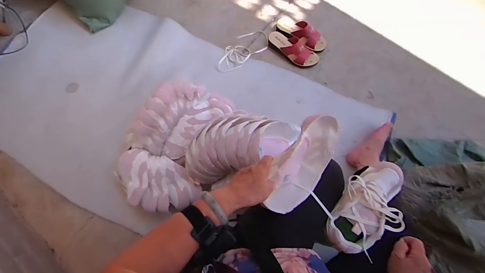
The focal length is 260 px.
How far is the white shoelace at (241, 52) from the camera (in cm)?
111.7
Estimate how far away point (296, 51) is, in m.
1.056
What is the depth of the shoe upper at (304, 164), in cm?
48.1
